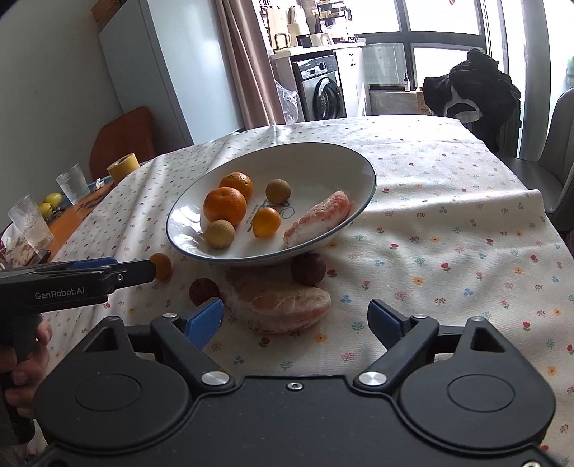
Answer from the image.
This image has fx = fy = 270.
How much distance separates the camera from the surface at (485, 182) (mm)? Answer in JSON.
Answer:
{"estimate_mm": 248}
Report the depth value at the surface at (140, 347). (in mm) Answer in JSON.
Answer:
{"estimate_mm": 76}
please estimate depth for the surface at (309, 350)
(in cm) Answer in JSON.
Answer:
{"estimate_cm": 15.7}
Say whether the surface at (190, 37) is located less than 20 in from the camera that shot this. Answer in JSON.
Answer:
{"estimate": false}
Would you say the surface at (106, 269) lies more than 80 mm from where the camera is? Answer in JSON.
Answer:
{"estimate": true}
